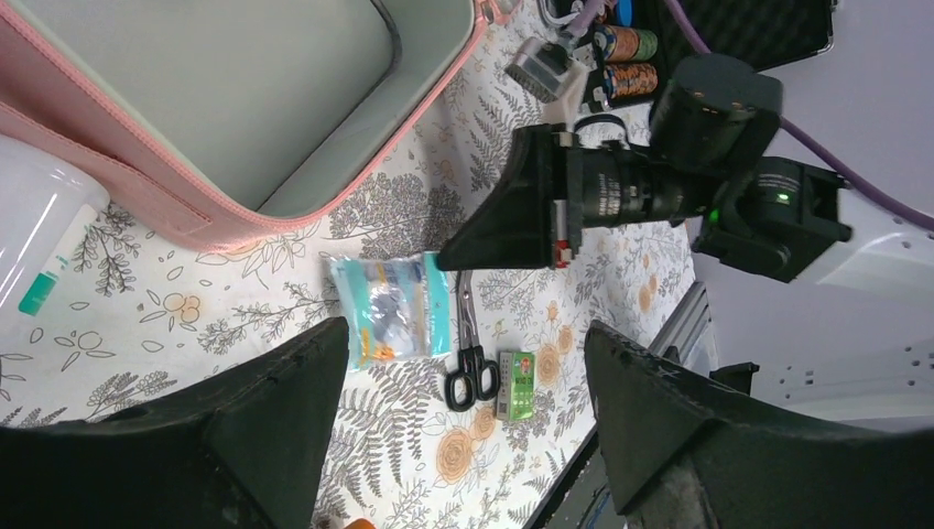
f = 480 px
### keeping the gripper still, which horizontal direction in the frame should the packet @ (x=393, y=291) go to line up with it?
right

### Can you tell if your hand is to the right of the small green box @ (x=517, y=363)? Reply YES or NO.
NO

